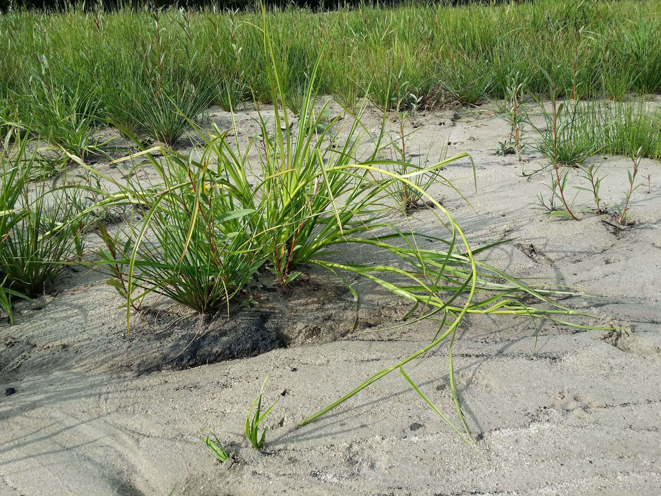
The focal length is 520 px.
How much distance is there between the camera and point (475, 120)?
3.42 m

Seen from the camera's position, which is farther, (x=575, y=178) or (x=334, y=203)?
(x=575, y=178)

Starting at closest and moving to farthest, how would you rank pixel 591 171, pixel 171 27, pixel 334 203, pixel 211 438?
pixel 211 438 < pixel 334 203 < pixel 591 171 < pixel 171 27

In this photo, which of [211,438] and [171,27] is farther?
[171,27]

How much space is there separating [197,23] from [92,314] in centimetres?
366

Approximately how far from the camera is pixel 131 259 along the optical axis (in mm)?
1249

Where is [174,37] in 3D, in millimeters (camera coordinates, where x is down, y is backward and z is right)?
(-1661, -4076, -1230)

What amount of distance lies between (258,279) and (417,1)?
5239 millimetres

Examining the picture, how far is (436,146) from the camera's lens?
301 cm

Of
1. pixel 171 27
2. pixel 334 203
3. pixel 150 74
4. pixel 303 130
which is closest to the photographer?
pixel 334 203

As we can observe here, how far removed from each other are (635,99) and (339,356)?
10.6ft

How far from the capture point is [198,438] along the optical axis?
48.0 inches

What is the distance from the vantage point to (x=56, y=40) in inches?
158

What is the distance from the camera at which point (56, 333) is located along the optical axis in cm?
156

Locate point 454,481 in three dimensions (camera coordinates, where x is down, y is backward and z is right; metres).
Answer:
(0.49, -1.09, 0.26)

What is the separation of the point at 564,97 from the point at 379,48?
1.33 metres

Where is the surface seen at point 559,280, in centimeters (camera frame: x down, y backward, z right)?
(11, -177, 78)

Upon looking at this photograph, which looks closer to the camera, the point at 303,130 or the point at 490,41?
the point at 303,130

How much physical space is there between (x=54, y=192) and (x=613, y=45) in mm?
3819

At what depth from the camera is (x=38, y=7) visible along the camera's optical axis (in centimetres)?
1010

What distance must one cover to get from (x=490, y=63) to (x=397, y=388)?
10.3 ft

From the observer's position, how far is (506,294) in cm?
164

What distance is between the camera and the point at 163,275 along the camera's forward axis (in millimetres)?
1599
